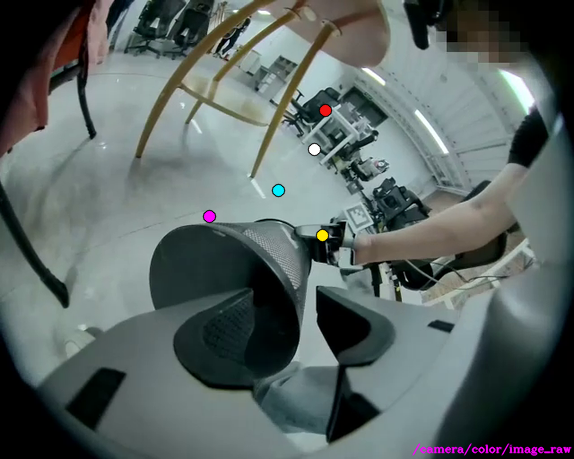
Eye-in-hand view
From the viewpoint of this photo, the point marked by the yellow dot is 29.6 cm away.
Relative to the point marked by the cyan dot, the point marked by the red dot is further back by 116.9 cm.
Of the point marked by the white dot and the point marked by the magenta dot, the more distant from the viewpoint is the point marked by the white dot.
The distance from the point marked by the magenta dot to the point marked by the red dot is 276.0 cm.
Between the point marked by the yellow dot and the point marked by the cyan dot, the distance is 56.9 cm.
